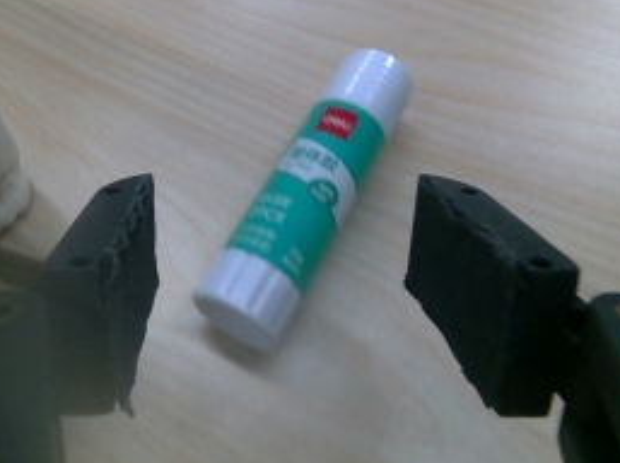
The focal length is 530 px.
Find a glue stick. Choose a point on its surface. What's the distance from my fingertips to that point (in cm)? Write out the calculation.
Where the fingertips would meet: pixel (279, 213), depth: about 11.2 cm
Glue stick: pixel (247, 297), depth: about 12.6 cm
Ahead = object depth - fingertip depth = 12.6 - 11.2 = 1.4 cm
Right of the fingertips: about -0.7 cm
Down from the fingertips: about 2.1 cm
Distance = sqrt(ahead^2 + right^2 + down^2) = sqrt(1.4^2 + (-0.7)^2 + 2.1^2) = 2.6 cm
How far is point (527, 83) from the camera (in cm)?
19.1
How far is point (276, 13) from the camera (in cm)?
22.0
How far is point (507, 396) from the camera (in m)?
0.07
